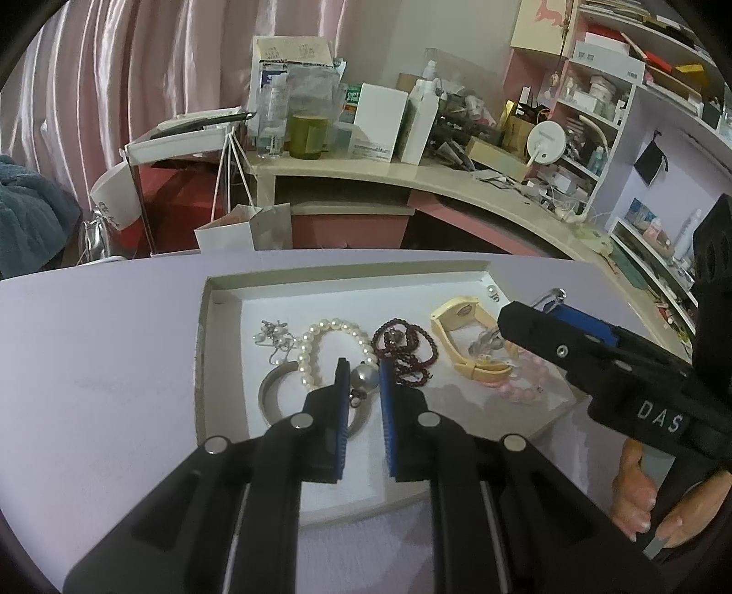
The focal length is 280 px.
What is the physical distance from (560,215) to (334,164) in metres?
0.68

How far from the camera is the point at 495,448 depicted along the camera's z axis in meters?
0.07

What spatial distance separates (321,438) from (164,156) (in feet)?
1.75

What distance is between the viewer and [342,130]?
0.56 metres

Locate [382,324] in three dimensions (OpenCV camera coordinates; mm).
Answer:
(15, 22, 241)

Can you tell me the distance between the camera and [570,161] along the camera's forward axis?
0.66m

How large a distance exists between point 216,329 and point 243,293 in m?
0.04

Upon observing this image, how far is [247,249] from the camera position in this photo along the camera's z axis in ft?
1.58

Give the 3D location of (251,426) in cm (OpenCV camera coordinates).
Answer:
(-7.3, 8.2, 15.7)

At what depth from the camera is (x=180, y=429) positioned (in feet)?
0.47

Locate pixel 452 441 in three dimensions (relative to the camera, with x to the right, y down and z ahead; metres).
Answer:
(0.023, 0.038, 0.066)

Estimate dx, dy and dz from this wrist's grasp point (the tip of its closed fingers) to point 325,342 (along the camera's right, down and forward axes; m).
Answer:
(-0.031, -0.001, 0.087)

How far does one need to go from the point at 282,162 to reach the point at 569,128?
3.301 feet

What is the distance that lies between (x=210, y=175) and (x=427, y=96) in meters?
0.55

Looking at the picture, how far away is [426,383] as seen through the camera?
20.7cm

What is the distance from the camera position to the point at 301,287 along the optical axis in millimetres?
243

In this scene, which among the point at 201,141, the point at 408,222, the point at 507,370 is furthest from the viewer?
the point at 408,222

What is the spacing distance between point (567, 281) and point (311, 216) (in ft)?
1.75

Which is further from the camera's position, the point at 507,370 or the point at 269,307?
the point at 269,307

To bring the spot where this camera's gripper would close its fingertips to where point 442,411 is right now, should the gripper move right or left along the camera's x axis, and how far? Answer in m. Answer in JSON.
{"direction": "right", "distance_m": 0.057}

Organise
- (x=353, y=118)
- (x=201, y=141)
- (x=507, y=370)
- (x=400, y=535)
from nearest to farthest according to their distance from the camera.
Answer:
1. (x=400, y=535)
2. (x=507, y=370)
3. (x=201, y=141)
4. (x=353, y=118)

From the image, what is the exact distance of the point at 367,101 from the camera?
0.53m

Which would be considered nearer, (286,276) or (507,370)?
(507,370)

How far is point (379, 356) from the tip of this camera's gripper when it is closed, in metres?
0.08

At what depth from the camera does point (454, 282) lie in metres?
0.30

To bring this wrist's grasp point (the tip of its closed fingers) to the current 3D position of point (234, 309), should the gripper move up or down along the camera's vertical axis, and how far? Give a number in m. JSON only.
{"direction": "up", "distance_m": 0.026}

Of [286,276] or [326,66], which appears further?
[326,66]
